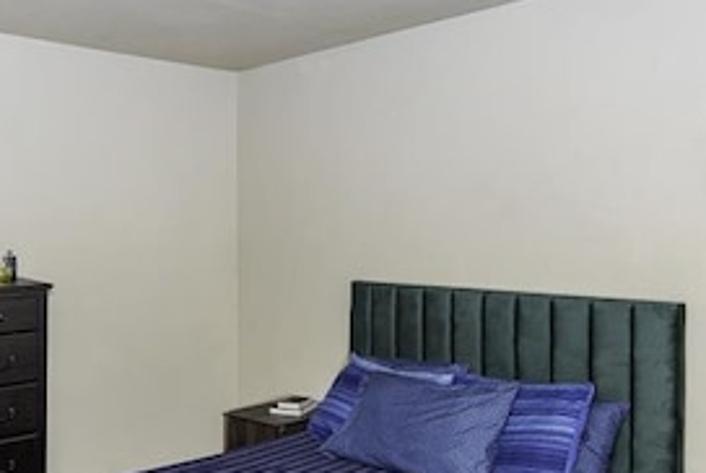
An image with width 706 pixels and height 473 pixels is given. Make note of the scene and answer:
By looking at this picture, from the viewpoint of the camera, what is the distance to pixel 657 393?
10.0 feet

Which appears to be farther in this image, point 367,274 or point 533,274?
point 367,274

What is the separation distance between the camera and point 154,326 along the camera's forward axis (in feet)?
15.2

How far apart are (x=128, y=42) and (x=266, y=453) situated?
7.52ft

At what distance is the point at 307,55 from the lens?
15.0 feet

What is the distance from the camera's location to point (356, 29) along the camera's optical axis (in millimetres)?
4021

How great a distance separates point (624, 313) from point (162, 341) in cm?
271

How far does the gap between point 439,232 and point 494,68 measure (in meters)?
0.83

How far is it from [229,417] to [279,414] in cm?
29

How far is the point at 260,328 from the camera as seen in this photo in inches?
194

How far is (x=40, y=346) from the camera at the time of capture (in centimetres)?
368

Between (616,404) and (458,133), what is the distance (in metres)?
1.45

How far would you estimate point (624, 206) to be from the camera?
324 centimetres

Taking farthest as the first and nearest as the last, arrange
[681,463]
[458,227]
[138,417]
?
[138,417]
[458,227]
[681,463]

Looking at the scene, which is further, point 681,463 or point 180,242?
point 180,242

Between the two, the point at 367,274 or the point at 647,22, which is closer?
the point at 647,22

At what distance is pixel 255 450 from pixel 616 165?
1.97m

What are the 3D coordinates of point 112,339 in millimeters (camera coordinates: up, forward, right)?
(-587, 4432, -1379)

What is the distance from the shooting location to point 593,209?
11.0 feet

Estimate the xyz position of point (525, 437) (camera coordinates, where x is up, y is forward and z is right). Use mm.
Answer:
(-771, 3026, 657)

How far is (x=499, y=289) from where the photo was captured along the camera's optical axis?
12.0 ft

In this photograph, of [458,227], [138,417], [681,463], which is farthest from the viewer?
[138,417]

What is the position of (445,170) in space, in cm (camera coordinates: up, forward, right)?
(33, 388, 45)
